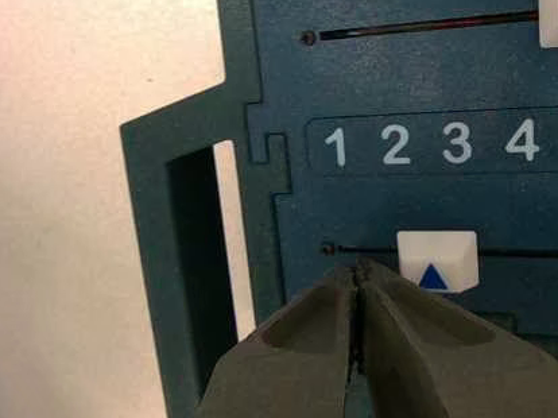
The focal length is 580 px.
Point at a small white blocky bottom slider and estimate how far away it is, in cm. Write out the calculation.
Location: (436, 251)
Edge pixels: (399, 261), (477, 261)
Apparent span = 477 − 399 = 78 px
Actual span ≈ 1.9 cm
Depth = focal length × actual span / apparent span = 580 × 1.9 / 78 = 14.1 cm
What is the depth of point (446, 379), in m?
0.08
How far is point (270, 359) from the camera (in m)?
0.08
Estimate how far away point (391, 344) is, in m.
0.10
